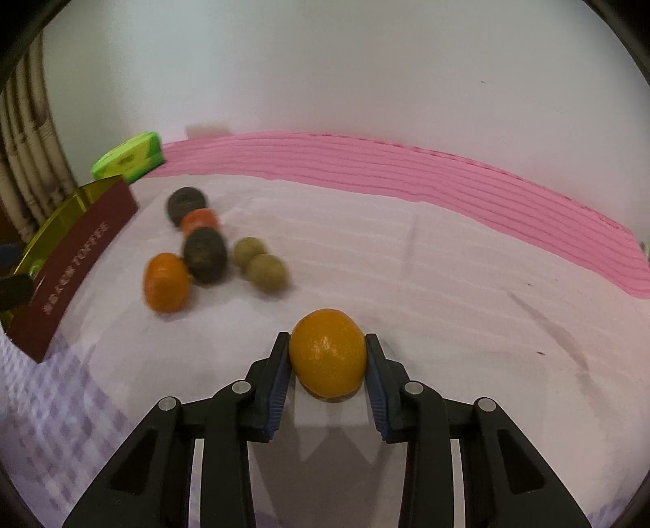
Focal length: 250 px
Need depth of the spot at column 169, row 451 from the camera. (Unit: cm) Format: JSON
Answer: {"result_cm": 4.5}
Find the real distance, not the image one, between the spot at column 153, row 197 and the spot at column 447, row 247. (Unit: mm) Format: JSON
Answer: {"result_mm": 335}
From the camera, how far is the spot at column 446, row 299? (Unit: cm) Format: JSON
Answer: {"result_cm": 14.6}
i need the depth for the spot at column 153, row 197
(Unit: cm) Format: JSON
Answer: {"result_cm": 25.8}
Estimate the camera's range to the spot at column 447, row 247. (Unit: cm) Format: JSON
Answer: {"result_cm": 17.4}
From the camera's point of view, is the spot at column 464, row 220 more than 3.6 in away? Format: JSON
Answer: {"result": true}
